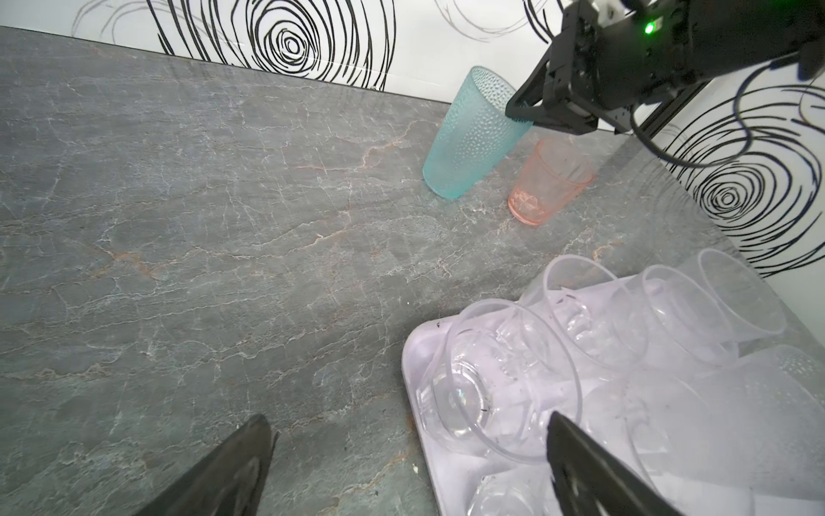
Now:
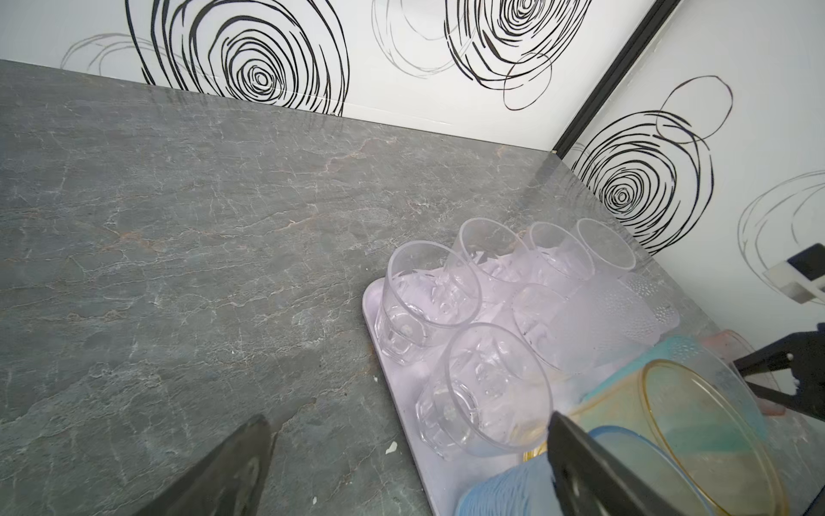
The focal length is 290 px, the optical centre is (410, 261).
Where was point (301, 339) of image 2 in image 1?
[324, 407]
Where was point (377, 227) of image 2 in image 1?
[423, 243]
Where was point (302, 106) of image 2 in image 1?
[338, 79]
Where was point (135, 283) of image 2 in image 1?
[126, 325]
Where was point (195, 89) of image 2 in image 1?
[218, 59]
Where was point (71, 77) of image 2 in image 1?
[77, 47]
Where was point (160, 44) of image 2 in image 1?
[176, 4]
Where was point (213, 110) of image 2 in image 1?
[235, 87]
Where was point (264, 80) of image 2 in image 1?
[295, 46]
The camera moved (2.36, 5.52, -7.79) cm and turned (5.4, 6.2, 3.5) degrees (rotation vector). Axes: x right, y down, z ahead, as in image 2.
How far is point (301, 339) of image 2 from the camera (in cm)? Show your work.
Same point in image 1: (324, 407)
Lens distortion: small, but non-square pixels can throw off triangulation
Estimated depth ≈ 27.1 cm
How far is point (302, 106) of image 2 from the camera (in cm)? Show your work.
Same point in image 1: (338, 79)
Lens distortion: small, but non-square pixels can throw off triangulation
Estimated depth ≈ 55.5 cm
